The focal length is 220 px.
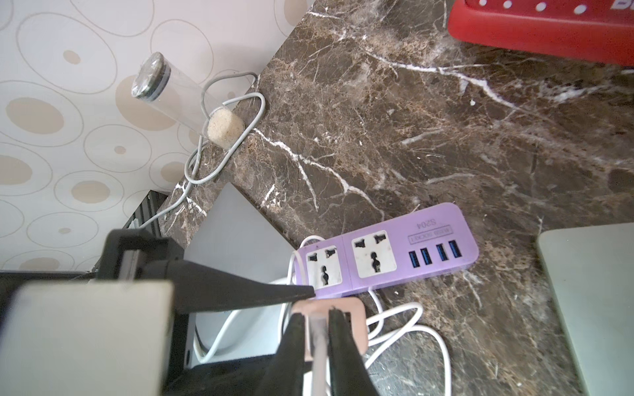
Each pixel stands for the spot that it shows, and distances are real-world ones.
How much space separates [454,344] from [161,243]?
228mm

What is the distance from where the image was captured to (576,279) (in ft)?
0.497

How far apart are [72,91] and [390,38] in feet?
1.702

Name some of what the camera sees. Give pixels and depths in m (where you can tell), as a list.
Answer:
- purple power strip (387,253): 0.195 m
- charger cable (317,345)
- worktop (411,137): 0.252 m

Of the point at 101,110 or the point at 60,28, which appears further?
the point at 101,110

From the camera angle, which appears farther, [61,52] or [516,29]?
[61,52]

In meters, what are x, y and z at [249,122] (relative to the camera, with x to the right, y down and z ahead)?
(-0.126, -0.130, 0.419)

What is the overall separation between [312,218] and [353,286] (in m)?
0.109

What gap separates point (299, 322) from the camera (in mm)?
84

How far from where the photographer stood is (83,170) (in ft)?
1.456

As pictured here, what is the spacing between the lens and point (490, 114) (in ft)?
0.719

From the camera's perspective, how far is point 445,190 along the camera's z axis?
22.0cm

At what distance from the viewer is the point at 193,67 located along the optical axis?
443 millimetres

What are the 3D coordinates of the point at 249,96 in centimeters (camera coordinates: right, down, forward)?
(-13.2, -18.3, 43.6)

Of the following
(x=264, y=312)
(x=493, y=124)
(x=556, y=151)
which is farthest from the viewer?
(x=264, y=312)

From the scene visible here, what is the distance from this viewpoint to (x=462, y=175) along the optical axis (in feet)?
0.711

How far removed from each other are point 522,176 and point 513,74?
10.1cm

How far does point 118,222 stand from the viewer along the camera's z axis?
54.6 cm
